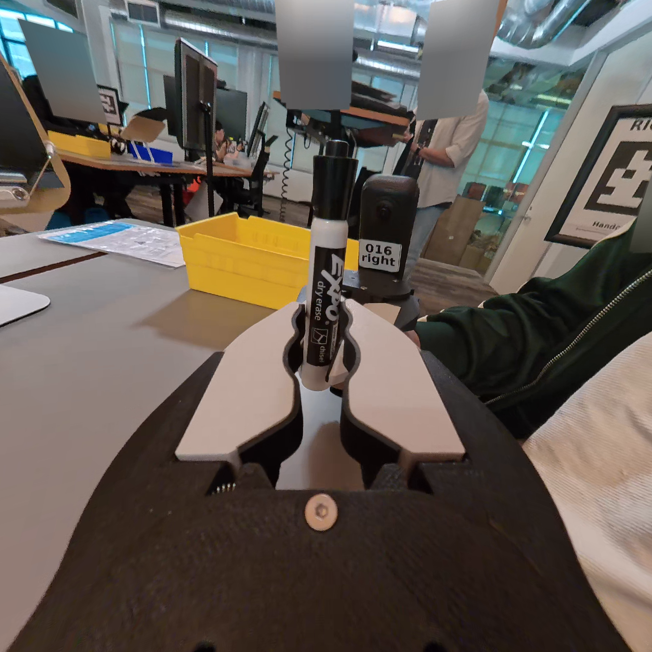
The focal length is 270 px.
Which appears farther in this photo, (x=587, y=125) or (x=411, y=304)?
(x=587, y=125)

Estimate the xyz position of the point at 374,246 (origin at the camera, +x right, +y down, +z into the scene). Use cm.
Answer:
(4.4, -7.2, 24.9)

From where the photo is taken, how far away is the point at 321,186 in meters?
0.11

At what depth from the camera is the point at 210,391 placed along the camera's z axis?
80 millimetres

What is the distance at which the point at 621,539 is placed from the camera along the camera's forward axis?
7.50 inches

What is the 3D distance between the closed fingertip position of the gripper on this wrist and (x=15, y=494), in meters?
0.24

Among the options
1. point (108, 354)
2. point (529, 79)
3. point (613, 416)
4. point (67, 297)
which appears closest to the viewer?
point (613, 416)

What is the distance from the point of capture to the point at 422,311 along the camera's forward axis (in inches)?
98.19

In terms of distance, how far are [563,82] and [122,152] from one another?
5262 millimetres

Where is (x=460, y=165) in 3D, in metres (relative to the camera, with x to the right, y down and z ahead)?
(0.970, -1.161, 1.975)

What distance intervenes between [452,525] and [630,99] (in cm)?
391.2

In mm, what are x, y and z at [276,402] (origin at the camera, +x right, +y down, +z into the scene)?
(-14, 21, 77)

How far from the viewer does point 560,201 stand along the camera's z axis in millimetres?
2828

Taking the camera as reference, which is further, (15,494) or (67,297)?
(67,297)

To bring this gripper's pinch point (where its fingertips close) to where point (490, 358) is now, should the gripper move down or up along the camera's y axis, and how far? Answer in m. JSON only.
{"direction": "down", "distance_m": 0.049}

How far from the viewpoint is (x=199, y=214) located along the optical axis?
3.10 m

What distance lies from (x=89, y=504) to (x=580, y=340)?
39.3cm

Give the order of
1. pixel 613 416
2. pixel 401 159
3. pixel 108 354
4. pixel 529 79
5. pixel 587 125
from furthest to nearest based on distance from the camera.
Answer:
1. pixel 529 79
2. pixel 587 125
3. pixel 401 159
4. pixel 108 354
5. pixel 613 416

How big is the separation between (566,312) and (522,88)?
5.72 metres

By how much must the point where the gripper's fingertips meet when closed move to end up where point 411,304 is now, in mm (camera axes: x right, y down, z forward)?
(69, -7, 71)

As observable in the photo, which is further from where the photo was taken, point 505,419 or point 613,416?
point 505,419

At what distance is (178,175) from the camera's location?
2.55m

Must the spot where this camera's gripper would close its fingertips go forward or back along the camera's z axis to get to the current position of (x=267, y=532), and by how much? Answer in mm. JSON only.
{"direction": "back", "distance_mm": 97}

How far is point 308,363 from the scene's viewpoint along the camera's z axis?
0.15 meters

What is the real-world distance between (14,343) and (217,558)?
1.313ft

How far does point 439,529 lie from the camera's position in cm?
4.8

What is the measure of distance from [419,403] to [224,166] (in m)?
4.47
